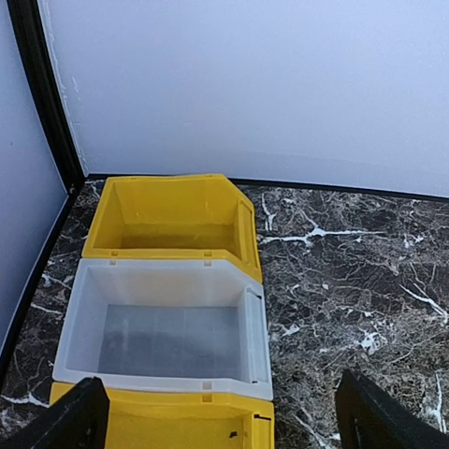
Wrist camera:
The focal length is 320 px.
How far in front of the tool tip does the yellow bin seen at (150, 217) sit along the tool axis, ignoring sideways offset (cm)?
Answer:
31.6
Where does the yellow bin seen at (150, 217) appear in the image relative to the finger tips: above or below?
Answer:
above
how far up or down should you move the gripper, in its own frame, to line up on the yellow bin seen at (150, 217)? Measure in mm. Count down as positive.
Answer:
69
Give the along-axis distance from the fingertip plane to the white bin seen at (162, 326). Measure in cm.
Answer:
19.3
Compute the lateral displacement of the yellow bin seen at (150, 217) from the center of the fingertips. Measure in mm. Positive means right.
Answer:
-89
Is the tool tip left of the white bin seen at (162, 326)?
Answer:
no
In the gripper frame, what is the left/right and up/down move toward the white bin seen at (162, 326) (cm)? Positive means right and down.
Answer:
[-6.1, 14.5]
